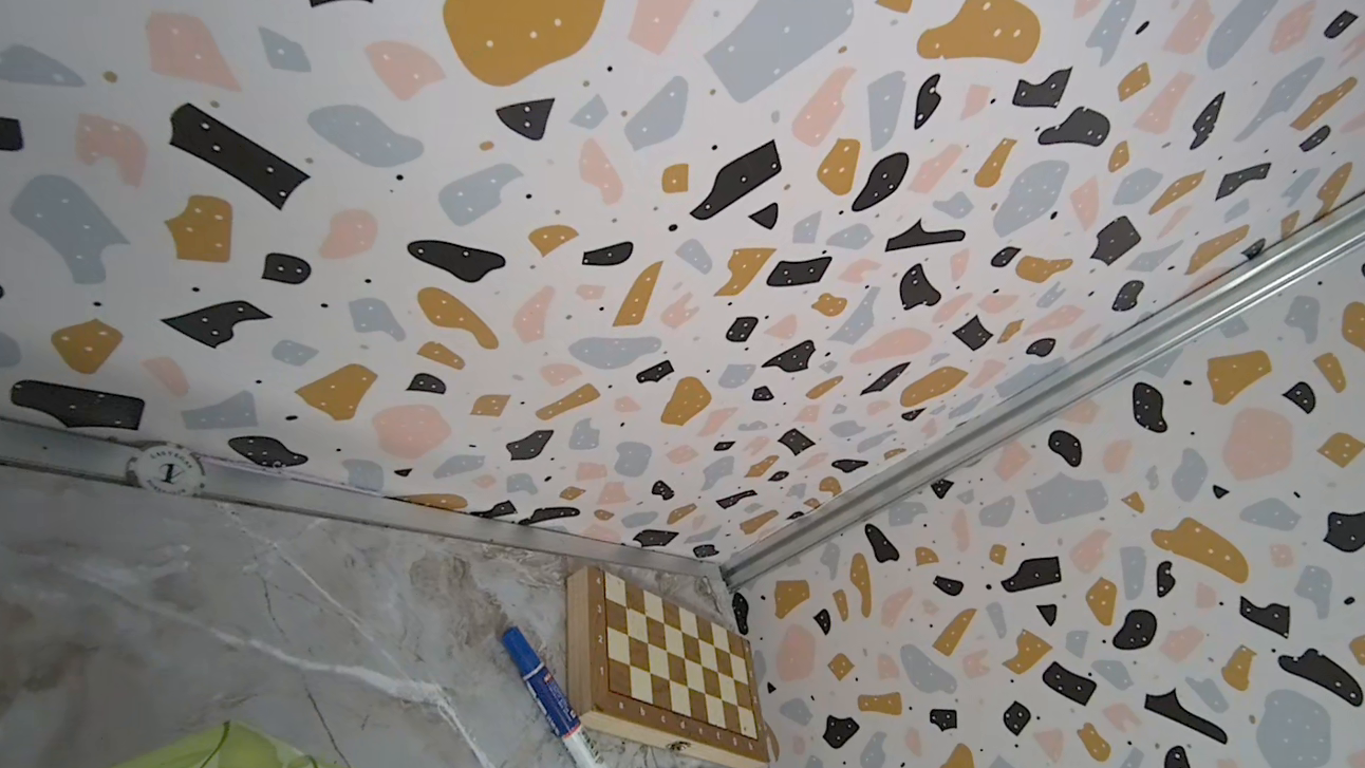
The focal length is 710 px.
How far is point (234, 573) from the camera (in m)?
0.416
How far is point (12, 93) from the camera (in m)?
0.260
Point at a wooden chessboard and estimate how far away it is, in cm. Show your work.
Pixel: (664, 677)
Opposite edges: (648, 743), (685, 609)
Size in pixels = √((685 - 648)² + (743 - 609)²) = 139 px
Physical size ≈ 13.0 cm
Depth = focal length · physical size / size in pixels = 710 · 13.0 / 139 = 66.4 cm
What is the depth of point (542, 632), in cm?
58.1
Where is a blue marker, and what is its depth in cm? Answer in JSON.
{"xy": [530, 663], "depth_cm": 53.8}
